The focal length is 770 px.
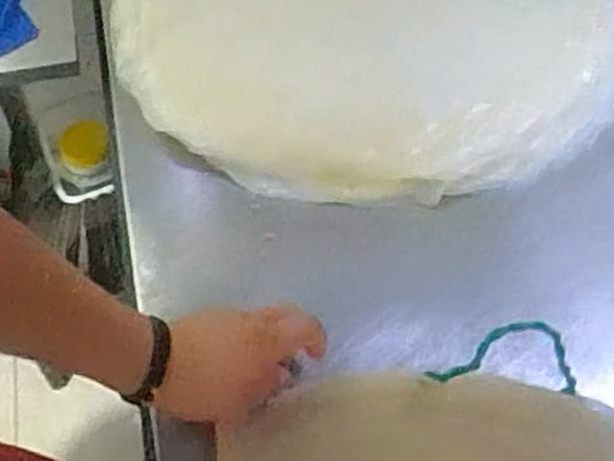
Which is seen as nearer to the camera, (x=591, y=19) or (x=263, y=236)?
(x=263, y=236)

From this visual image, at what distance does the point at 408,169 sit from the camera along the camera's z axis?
642 millimetres

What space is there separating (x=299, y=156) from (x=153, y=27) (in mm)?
201

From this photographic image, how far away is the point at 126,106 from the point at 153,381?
0.969ft

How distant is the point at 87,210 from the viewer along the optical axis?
1.016 metres

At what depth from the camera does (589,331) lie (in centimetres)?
60.7

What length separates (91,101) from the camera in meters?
1.023

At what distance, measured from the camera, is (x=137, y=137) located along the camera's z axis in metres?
0.667

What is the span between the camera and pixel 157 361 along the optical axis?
1.593 feet

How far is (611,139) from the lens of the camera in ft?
2.224

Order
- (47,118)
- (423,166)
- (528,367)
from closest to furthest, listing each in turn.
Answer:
1. (528,367)
2. (423,166)
3. (47,118)

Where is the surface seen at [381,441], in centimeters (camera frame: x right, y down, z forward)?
(4.9, 14.1, 53.9)

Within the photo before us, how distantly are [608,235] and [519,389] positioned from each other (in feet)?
0.551

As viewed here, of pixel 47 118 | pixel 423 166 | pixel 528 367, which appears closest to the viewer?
pixel 528 367

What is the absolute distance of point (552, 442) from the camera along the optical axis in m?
0.542

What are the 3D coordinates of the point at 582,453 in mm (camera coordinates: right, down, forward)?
(178, 145, 539)

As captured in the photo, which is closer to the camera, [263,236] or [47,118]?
[263,236]

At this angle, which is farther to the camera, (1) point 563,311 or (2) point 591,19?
(2) point 591,19

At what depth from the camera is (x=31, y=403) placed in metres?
1.314

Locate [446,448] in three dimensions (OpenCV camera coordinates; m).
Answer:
(0.092, 0.145, 0.539)

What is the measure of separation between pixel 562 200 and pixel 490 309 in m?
0.116

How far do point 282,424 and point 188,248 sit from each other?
17.0 centimetres

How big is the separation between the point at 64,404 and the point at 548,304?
962mm
